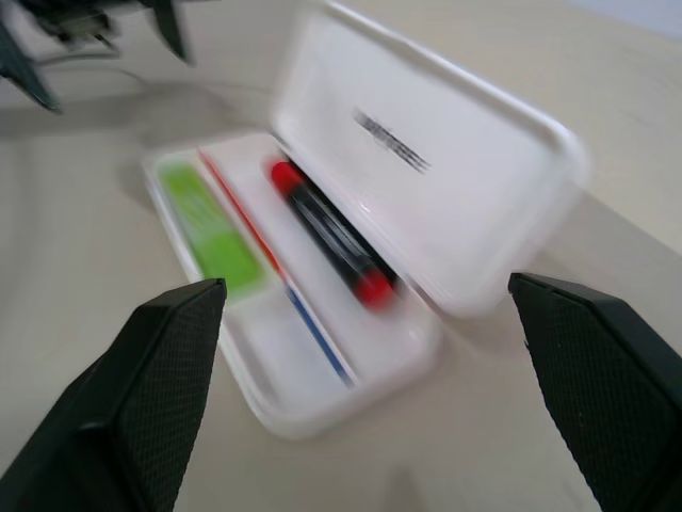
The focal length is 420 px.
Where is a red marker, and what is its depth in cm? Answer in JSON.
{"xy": [368, 283], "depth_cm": 20.5}
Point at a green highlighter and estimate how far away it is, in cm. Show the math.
Position in the image: (221, 251)
Edges: (186, 239), (225, 213)
Apparent span = √((225 − 186)² + (239 − 213)²) = 47 px
Real span ≈ 2.7 cm
Depth = focal length × real span ÷ apparent span = 420 × 2.7 ÷ 47 = 24.1 cm
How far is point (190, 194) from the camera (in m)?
0.249
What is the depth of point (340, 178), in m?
0.241
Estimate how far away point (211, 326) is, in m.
0.093
